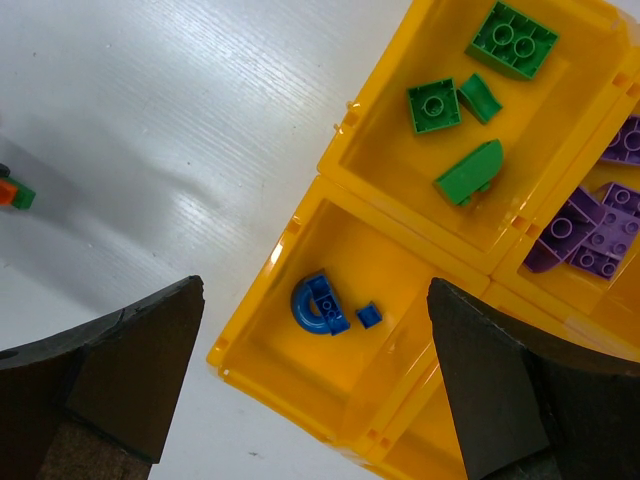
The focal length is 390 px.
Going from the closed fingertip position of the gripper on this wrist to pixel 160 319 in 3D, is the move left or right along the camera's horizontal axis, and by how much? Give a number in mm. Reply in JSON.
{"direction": "left", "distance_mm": 43}

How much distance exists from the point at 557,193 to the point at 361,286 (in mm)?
152

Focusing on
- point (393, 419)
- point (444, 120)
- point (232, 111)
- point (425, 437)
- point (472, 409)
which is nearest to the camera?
point (472, 409)

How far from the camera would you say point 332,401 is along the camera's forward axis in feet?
1.029

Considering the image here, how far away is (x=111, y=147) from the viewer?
0.316 meters

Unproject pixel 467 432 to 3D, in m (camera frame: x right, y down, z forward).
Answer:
(0.038, 0.053, 0.107)

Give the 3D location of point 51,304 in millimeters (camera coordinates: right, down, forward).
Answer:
(-244, 59, 343)

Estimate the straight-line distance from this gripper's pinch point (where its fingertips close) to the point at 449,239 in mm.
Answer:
108

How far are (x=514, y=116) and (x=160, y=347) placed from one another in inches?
10.79

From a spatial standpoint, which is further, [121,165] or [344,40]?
[121,165]

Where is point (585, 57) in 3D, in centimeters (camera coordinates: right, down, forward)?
(16.8, -11.8, 25.3)

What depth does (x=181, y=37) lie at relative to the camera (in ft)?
0.977

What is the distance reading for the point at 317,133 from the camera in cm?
29.9

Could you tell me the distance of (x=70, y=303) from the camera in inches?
13.43

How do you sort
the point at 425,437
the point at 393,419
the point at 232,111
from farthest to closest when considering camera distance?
the point at 425,437 > the point at 232,111 > the point at 393,419

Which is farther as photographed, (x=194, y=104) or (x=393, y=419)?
(x=194, y=104)

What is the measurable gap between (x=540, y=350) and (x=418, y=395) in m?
0.178

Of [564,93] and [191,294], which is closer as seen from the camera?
[191,294]

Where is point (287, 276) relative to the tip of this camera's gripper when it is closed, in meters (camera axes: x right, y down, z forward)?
(-0.026, 0.012, 0.161)

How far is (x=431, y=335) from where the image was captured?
241 mm

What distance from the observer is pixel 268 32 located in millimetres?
291

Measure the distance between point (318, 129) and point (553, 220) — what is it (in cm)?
17.5

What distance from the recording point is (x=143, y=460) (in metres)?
0.103

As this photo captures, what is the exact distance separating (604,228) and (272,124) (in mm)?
249

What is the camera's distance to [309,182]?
30.6cm

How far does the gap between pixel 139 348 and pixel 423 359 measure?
18.0 cm

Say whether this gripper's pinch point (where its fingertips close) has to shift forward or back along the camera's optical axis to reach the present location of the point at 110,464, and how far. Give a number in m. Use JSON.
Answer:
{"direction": "back", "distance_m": 0.060}
